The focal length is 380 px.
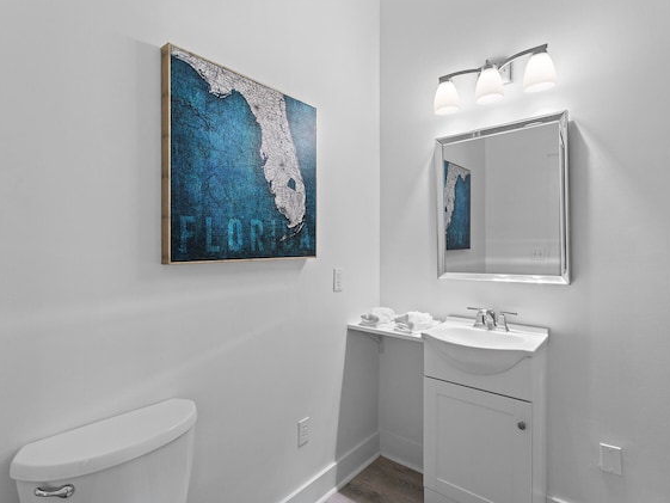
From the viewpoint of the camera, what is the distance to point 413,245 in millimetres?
2170

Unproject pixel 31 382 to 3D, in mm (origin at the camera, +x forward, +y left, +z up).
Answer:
(948, 768, -332)

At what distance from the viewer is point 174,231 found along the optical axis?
1201 mm

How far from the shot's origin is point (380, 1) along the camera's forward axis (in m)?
2.31

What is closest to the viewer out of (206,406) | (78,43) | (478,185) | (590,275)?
(78,43)

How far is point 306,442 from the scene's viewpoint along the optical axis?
69.7 inches

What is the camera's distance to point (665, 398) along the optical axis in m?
1.45

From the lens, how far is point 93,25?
3.47 feet

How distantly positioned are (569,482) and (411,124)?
190 cm

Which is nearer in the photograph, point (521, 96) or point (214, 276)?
point (214, 276)

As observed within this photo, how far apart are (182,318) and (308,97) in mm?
1143

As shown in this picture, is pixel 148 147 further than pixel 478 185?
No

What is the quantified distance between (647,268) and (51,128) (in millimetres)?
2068

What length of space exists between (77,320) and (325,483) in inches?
56.8

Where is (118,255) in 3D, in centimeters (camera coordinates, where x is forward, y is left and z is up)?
(111, 64, -1)

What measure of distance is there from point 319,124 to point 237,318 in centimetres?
100

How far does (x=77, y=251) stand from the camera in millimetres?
1030

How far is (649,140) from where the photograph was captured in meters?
1.48

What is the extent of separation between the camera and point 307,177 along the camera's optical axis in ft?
5.60

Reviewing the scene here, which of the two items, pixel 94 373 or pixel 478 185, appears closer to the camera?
pixel 94 373

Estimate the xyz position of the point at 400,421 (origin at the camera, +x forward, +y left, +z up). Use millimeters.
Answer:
(2220, -385, -996)

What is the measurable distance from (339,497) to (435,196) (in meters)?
1.63

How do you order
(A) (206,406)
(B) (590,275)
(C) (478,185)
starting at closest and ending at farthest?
(A) (206,406) < (B) (590,275) < (C) (478,185)
